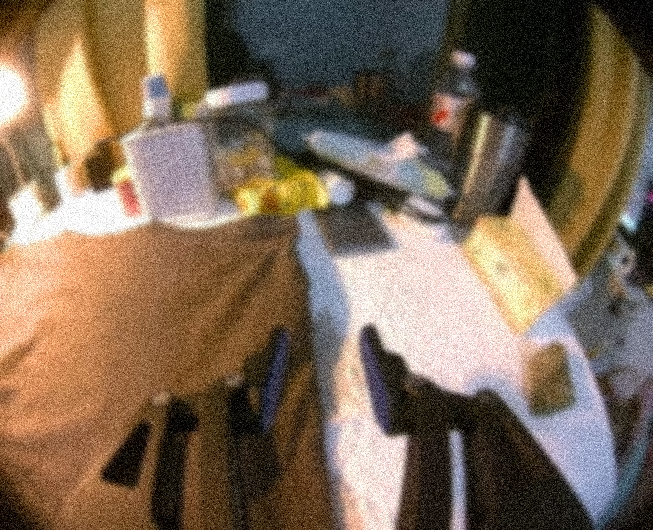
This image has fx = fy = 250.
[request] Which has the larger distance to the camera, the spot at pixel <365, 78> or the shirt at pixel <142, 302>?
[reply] the spot at pixel <365, 78>
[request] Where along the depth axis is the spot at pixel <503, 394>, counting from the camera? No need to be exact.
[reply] 0.14 meters
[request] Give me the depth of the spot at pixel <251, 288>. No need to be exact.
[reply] 0.19 meters
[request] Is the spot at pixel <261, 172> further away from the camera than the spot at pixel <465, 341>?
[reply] yes
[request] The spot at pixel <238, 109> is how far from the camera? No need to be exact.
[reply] 0.20 meters
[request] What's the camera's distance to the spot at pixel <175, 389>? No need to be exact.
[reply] 0.13 meters
